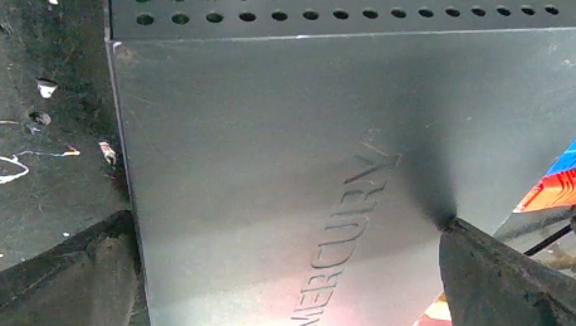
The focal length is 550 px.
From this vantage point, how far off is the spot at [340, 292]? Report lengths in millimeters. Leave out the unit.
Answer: 167
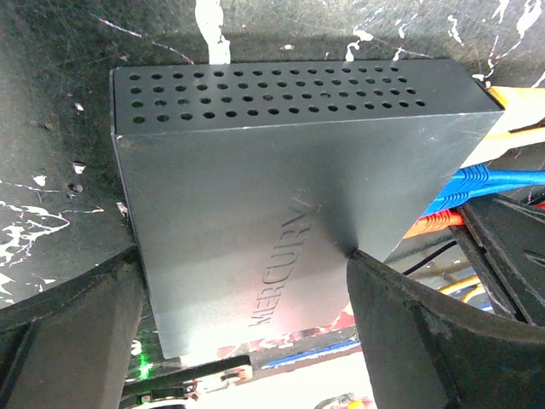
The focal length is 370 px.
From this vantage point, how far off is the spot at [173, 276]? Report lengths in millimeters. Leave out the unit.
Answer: 124
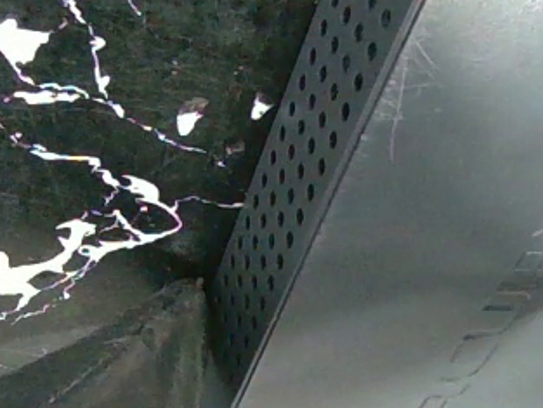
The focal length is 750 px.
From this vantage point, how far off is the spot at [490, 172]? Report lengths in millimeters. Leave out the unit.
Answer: 112
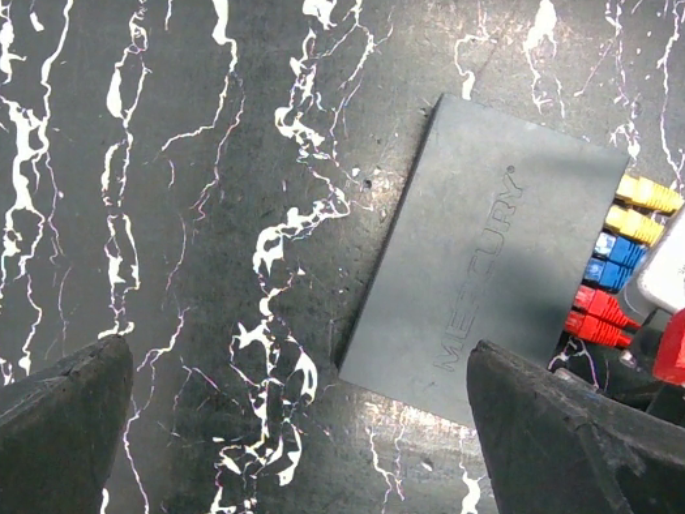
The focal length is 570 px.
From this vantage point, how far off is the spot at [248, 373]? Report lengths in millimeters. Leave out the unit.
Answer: 320
